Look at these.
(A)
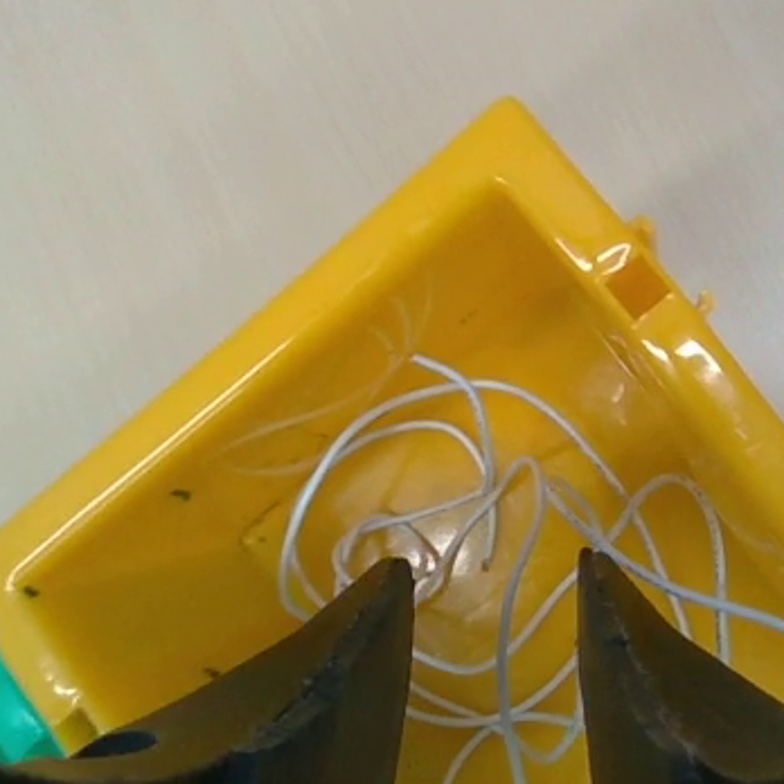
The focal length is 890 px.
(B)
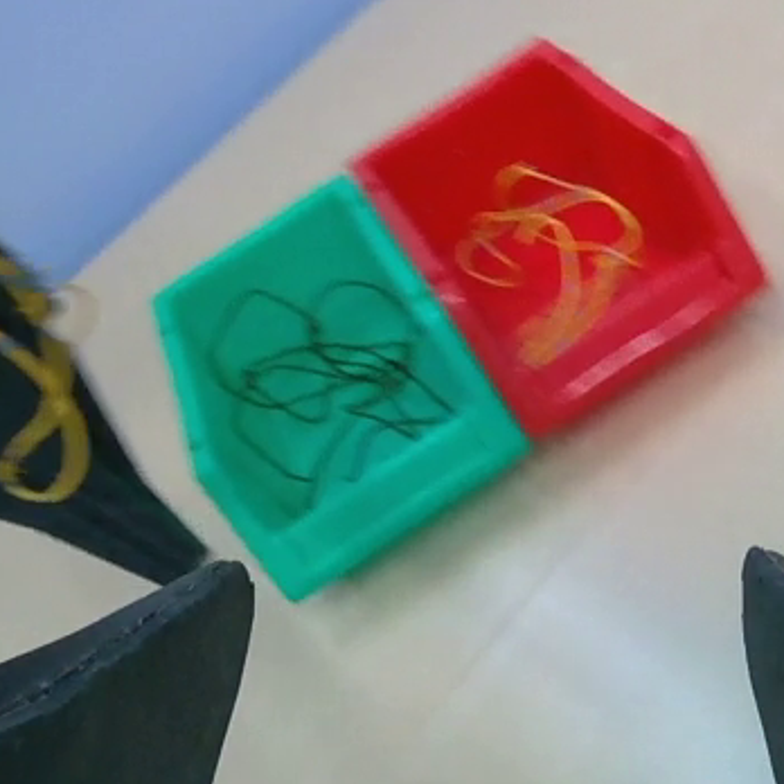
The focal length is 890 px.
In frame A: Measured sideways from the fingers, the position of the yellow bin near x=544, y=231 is 0.8 centimetres right.
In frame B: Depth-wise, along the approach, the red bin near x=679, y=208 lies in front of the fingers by 24.6 centimetres.
